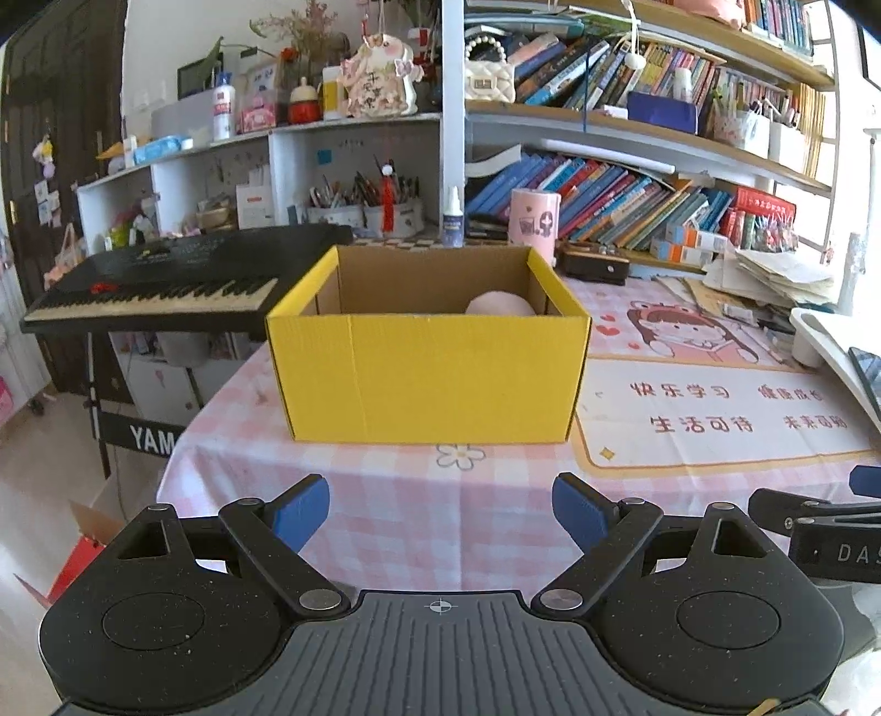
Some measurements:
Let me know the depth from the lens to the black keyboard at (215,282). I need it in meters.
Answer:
Estimated at 0.658 m.
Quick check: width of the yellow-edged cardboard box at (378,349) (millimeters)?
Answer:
The yellow-edged cardboard box at (378,349): about 228 mm.
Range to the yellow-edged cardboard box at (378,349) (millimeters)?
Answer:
The camera is 281 mm from the yellow-edged cardboard box at (378,349).
